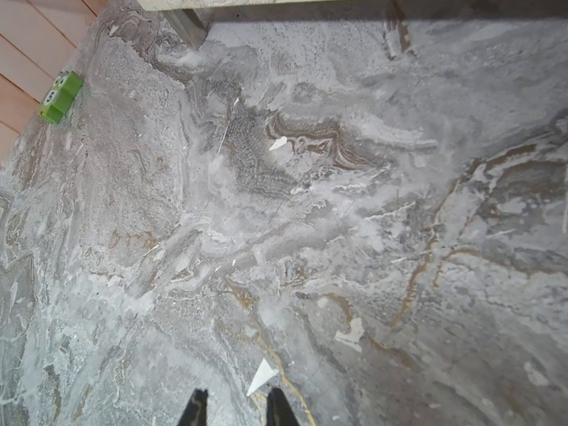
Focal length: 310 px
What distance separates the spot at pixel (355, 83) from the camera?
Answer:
20.1 cm
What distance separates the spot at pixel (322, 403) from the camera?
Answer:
13.6 cm
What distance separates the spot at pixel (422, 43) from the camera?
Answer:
19.2 cm
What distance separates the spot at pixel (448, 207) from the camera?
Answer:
15.0 cm
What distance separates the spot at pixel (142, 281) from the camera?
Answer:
21.0 cm
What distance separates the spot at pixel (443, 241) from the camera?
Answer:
14.5 cm
